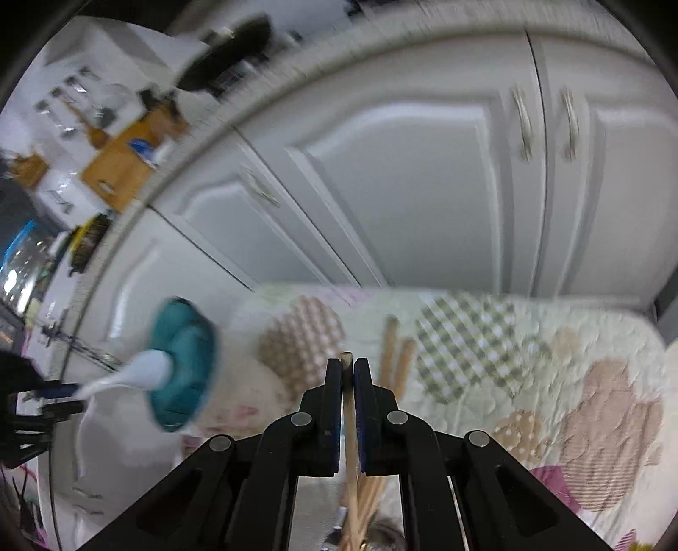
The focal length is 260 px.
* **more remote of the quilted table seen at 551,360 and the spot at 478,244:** The spot at 478,244.
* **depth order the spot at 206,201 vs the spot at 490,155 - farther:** The spot at 206,201.
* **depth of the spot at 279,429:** 7 centimetres.
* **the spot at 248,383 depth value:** 22 centimetres.
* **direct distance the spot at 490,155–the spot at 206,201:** 58 centimetres.
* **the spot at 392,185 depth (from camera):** 38 centimetres.
